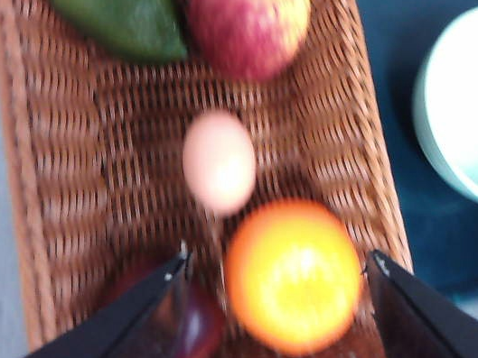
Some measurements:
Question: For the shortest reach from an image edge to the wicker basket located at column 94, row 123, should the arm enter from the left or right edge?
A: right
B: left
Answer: B

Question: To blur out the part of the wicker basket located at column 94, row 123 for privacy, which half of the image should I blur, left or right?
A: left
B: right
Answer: A

